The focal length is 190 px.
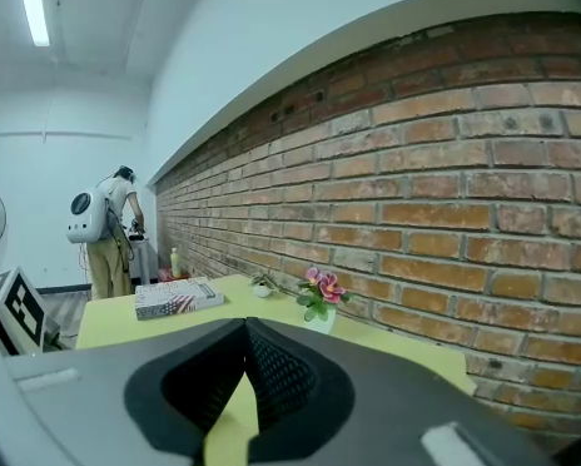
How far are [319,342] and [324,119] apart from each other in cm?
57.2

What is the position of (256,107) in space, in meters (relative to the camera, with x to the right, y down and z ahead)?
(-0.123, -0.522, 0.688)

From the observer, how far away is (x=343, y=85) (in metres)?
0.453

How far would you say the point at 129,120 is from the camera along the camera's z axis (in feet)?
5.908

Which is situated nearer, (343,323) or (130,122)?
(343,323)

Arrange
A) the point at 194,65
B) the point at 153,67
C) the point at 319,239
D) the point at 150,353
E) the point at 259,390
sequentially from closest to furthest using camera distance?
the point at 150,353 < the point at 259,390 < the point at 319,239 < the point at 194,65 < the point at 153,67

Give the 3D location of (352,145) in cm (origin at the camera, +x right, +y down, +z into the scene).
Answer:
(16.6, -22.2, 47.0)

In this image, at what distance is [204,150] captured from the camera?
1.027 meters

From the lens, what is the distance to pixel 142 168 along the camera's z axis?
2.034m

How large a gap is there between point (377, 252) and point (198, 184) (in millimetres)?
1096

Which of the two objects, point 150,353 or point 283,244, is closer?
point 150,353

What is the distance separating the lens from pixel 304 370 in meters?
0.068

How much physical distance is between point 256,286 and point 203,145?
95.2 cm

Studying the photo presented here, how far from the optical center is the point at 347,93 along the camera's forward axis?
1.482ft

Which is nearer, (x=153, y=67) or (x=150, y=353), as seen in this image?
(x=150, y=353)

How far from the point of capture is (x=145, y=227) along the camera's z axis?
213.9 cm

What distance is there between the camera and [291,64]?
1.371ft

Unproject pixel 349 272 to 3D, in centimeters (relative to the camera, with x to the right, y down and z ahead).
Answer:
(15.8, 10.3, 50.0)

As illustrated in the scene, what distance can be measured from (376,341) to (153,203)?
9.312ft

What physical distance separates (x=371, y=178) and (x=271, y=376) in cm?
46.7

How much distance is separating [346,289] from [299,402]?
47.3cm

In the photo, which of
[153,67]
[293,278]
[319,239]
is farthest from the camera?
[153,67]

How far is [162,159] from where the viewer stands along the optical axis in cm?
127.3
